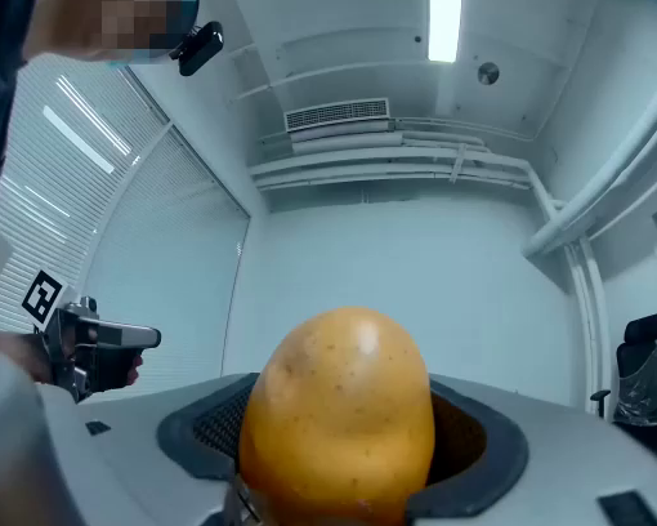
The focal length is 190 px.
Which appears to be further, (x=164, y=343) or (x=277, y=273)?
(x=277, y=273)

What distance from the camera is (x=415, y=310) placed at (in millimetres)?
1535

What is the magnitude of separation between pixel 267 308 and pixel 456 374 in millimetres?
1794

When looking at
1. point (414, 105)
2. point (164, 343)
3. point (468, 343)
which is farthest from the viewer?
point (414, 105)

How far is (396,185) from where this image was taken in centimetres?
214.1

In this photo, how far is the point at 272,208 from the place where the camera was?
7.827ft

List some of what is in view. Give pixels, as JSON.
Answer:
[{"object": "potato", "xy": [339, 433]}]

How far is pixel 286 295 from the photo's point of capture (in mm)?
1846

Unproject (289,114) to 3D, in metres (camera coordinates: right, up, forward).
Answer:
(-0.365, 1.361, 1.552)

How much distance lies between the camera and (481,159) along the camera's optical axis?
4.770 feet

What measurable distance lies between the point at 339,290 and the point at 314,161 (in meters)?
1.253

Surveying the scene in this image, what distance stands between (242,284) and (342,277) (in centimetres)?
94.8

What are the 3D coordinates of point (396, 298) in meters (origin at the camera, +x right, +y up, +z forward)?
(0.588, -0.304, 1.613)

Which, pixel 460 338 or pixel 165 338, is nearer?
pixel 165 338

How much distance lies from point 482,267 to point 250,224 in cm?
233.9

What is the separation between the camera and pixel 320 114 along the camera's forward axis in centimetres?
151.2

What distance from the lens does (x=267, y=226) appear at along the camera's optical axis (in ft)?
7.466

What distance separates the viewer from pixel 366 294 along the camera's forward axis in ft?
5.524
